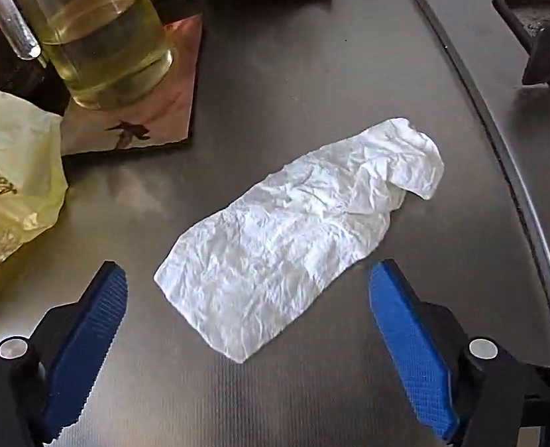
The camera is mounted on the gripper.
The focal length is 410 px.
<question>Which is closer to the camera if you compare point x=537, y=351 and point x=209, y=97?</question>
<answer>Point x=537, y=351.</answer>
<question>I'd like the distance from the camera to point x=316, y=239. Round it. Don't use digits.</question>
<answer>Seven inches.</answer>
<question>Estimate the distance between the camera and point x=409, y=180. Round it. Don't use digits.</question>
<answer>Seven inches.</answer>
<question>How much is the distance from point x=429, y=15 to point x=316, y=239? Round it. Don't use digits.</question>
<answer>Seven inches.</answer>
